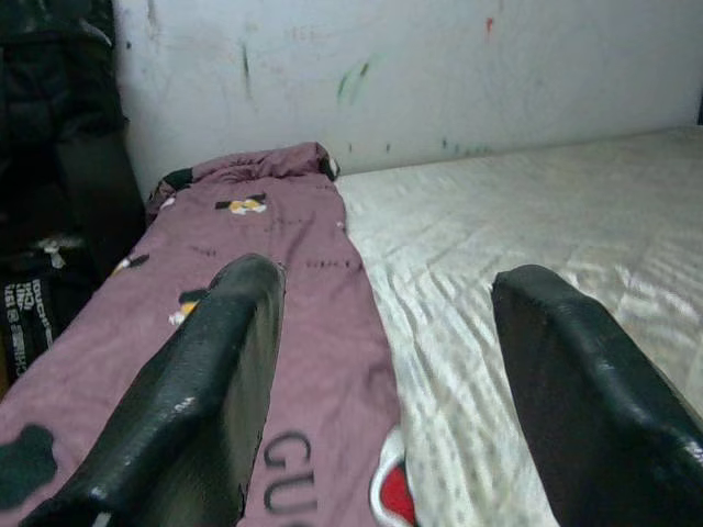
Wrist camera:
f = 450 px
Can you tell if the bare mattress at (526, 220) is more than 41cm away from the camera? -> Yes.
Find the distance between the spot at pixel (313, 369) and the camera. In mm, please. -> 516mm.
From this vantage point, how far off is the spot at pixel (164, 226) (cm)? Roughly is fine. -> 106cm.
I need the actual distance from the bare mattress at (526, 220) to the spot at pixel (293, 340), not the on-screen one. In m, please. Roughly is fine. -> 0.59m.
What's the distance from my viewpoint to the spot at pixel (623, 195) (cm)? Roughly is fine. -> 99cm.
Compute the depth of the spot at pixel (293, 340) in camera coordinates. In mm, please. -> 575mm.
